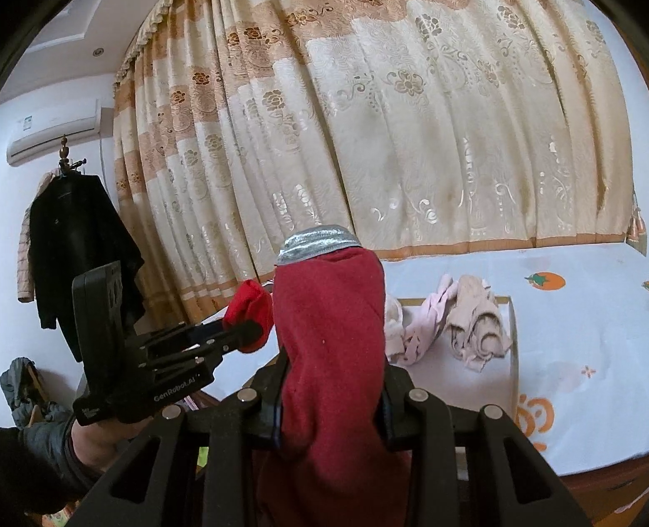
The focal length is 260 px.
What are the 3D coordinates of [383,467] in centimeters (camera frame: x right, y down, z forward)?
(1.8, 6.1, 5.8)

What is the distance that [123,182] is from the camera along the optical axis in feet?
4.108

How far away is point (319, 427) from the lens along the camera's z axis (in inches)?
2.56

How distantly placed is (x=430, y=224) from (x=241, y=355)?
0.547 metres

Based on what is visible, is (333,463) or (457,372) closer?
(333,463)

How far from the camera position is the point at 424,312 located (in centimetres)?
31.0

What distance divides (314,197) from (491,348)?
659 mm

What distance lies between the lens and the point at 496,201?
507 mm

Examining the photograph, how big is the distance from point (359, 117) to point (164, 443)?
723 millimetres

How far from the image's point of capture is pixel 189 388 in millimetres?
139

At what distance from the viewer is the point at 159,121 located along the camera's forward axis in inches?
38.12

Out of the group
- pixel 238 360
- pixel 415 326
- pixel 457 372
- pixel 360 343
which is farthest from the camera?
pixel 238 360

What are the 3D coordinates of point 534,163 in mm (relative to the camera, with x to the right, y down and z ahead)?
(484, -247, 412)

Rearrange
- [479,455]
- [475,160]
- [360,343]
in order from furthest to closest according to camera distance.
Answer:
[475,160], [360,343], [479,455]

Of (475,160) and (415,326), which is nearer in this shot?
(415,326)

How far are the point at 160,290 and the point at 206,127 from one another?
1118 mm

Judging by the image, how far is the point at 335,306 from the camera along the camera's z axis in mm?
94

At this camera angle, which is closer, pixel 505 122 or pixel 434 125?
pixel 505 122

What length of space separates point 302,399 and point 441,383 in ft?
0.770

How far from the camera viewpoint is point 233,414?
0.207 feet

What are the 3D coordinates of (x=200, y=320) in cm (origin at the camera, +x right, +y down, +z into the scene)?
(-74.4, 33.1, 137.6)

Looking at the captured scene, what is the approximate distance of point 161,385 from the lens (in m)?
0.125

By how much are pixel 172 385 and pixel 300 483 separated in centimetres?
11.8
